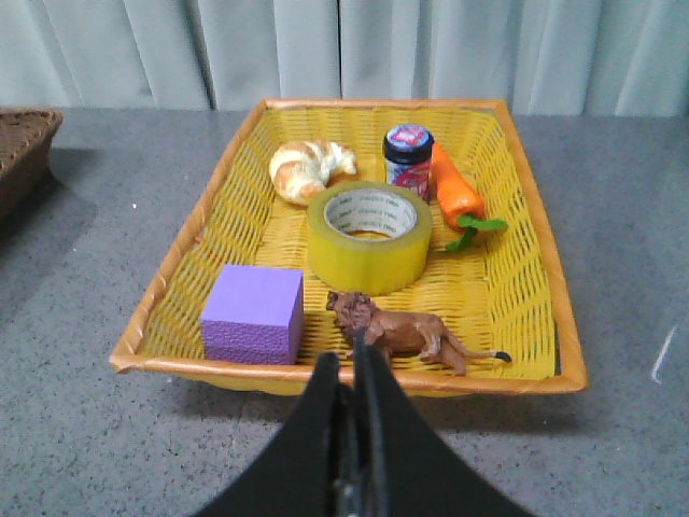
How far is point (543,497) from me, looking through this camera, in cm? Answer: The camera sees point (543,497) at a depth of 32.4 centimeters.
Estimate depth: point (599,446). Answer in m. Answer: Point (599,446) sits 0.348 meters from the camera.
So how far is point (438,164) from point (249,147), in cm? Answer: Point (438,164) and point (249,147) are 20.2 centimeters apart.
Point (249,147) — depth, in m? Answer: Point (249,147) is at a depth of 0.565 meters.
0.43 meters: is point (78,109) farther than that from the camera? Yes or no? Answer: yes
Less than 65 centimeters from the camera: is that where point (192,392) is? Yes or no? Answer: yes
